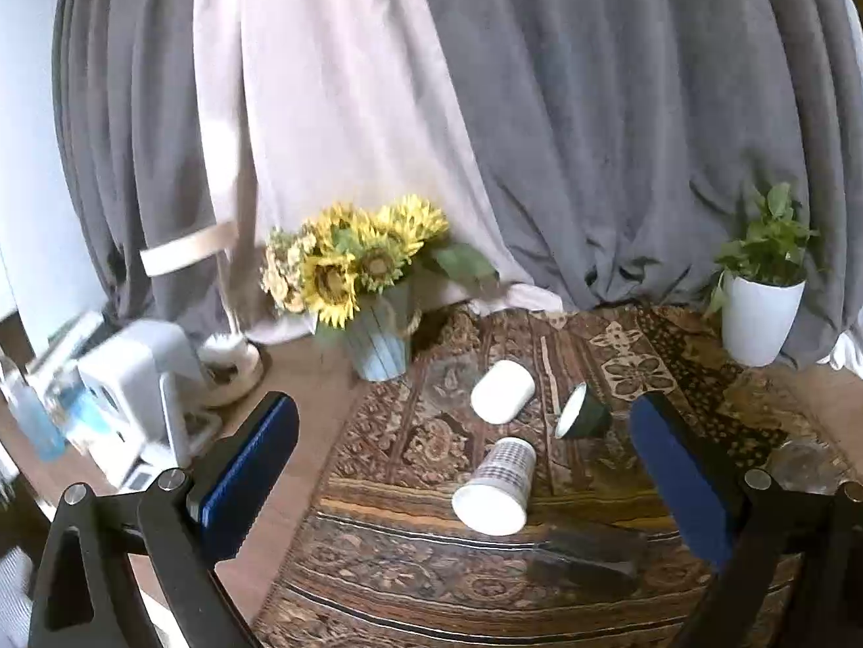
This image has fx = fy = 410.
[request] Looking at this image, is the white cup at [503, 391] too wide for a gripper whose fingers open to 5 inches?
[reply] No.
[request] For the white plant pot at [758, 314], the stationary target, which direction must the white cup be moved horizontally in the image?
[reply] Right.
